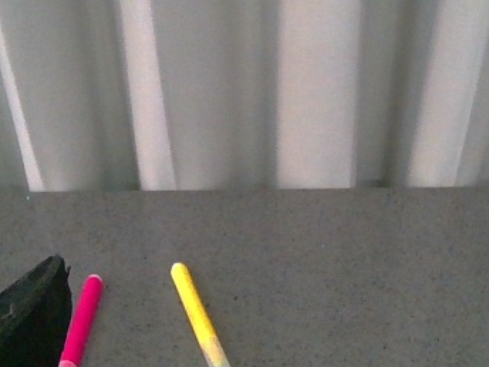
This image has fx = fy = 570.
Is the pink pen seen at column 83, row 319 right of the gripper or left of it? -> Left.
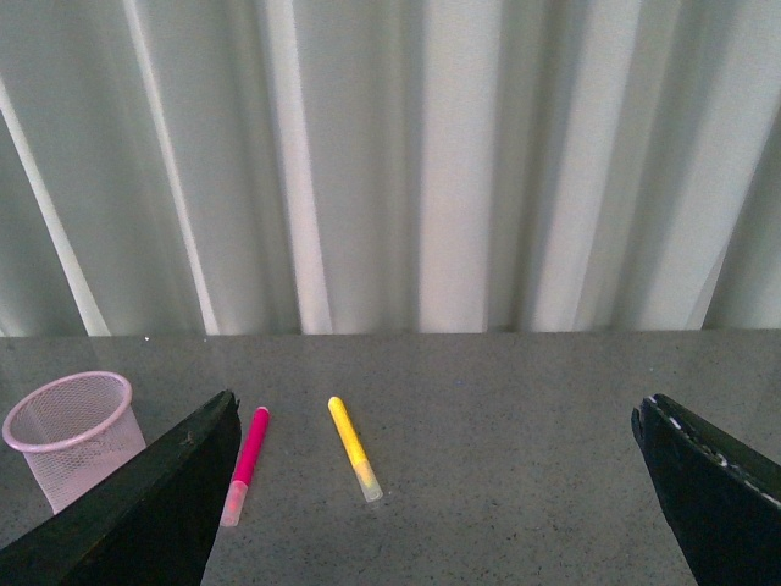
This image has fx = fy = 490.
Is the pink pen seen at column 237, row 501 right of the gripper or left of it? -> Left.
